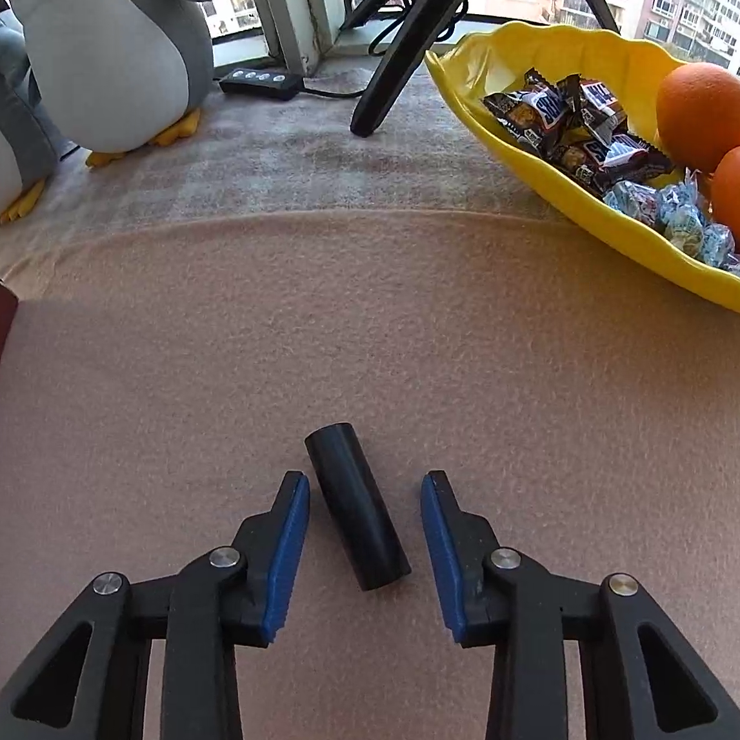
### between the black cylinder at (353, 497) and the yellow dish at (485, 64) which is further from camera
the yellow dish

